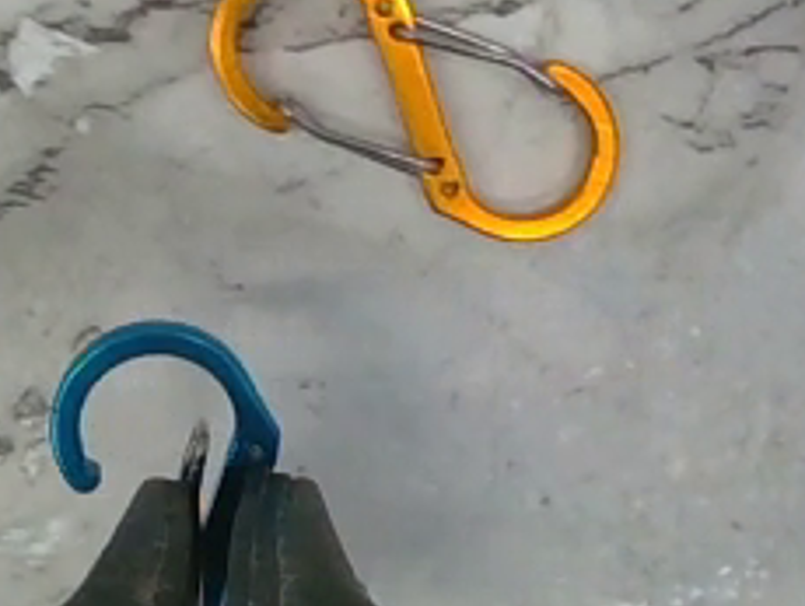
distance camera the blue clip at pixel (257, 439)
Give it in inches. approx. 5.8 inches
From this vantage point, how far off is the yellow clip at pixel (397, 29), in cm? approx. 16.3 centimeters
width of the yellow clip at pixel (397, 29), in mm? approx. 18 millimeters
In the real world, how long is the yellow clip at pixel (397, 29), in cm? approx. 5.1 centimeters
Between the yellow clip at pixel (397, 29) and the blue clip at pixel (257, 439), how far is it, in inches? approx. 2.1 inches
